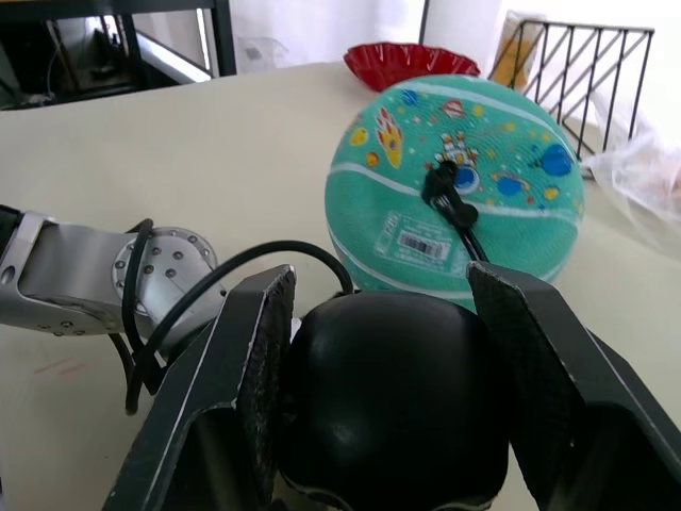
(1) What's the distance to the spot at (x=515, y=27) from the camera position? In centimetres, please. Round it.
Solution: Roughly 60cm.
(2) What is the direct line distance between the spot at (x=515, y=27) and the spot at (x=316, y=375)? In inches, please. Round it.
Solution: Best guess: 27in.
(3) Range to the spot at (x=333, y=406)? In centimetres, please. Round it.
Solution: The spot at (x=333, y=406) sits about 7cm away.
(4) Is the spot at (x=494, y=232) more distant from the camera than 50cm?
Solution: No.
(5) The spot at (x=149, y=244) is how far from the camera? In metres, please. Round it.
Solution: Approximately 0.23m.
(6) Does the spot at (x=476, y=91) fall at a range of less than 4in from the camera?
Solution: No.
